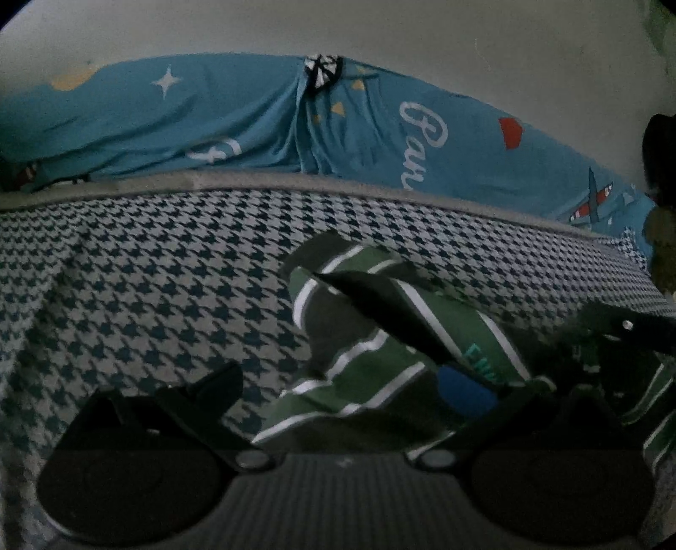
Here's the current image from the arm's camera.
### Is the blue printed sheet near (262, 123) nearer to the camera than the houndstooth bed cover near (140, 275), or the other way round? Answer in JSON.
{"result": "houndstooth bed cover"}

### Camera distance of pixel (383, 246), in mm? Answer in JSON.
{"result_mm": 326}

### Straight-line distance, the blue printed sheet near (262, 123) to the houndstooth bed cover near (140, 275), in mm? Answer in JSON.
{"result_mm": 234}

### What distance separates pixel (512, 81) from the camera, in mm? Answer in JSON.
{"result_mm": 427}

